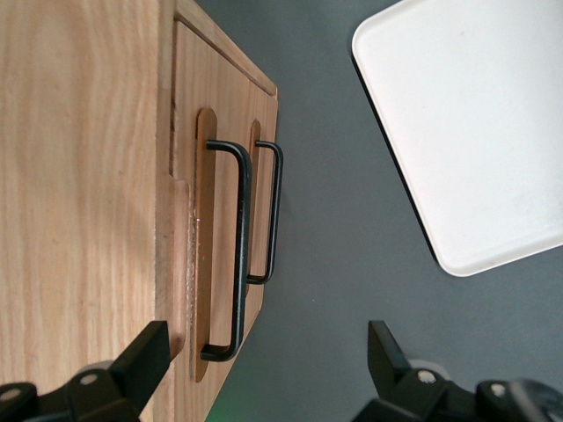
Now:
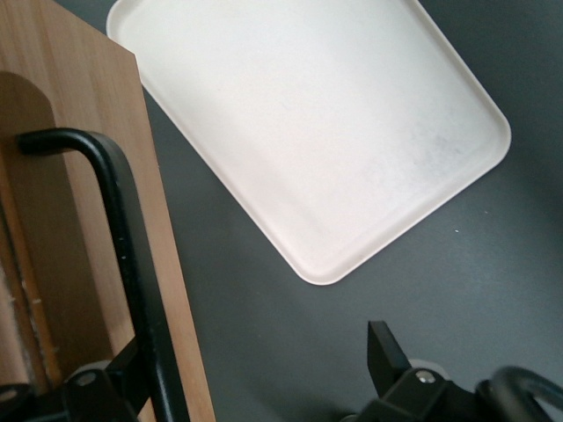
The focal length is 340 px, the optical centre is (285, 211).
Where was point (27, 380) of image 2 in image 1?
on the gripper
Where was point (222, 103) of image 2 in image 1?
[423, 117]
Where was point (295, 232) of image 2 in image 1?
[446, 230]
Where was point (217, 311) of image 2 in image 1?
[361, 274]
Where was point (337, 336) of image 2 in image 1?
[450, 317]
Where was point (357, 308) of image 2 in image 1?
[474, 300]
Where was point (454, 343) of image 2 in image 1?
[541, 347]
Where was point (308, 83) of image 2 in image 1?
[497, 120]
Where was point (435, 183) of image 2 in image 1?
out of view
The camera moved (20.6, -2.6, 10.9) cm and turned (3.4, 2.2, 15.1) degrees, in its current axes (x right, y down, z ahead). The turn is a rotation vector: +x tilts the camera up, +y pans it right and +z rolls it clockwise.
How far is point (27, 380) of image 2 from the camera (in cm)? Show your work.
In image 1: it moves with the camera, so can't triangulate
Estimated depth: about 10.5 cm
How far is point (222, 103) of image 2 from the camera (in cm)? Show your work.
In image 1: (423, 117)
Lens distortion: small
With the camera's turn undone = (423, 117) rotated by (-3.4, -2.2, -15.1) degrees = (380, 109)
Disparity in x = 380 - 222 = 158 px
Pixels from centre = 380 - 285 = 95 px
Depth = (focal length * move right - pixels from centre * move ahead) / disparity = (340 * 20.6 - 95 * 10.9) / 158 = (7004 - 1035.5) / 158 = 5968.5 / 158 = 37.8 cm
